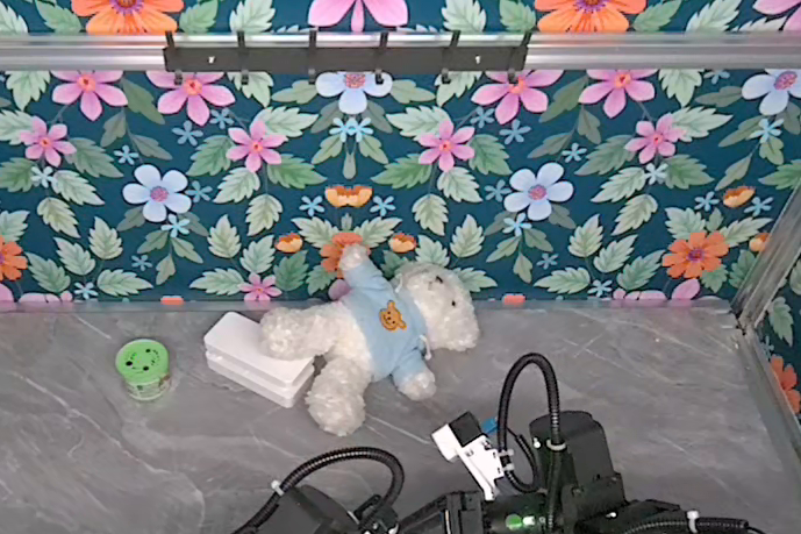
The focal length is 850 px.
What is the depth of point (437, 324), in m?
1.12
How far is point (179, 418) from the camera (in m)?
1.11
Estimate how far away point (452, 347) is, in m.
1.15
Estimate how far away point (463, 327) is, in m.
1.15
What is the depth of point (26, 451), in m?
1.07
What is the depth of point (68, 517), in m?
1.01
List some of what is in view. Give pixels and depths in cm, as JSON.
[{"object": "green lidded small jar", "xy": [143, 363], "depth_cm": 110.5}, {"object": "white teddy bear blue hoodie", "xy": [376, 327], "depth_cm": 109.3}, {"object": "white box", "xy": [237, 350], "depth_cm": 111.7}]
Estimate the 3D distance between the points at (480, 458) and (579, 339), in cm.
43.2
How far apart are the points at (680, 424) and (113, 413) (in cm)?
73.9
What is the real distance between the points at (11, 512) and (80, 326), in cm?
30.1
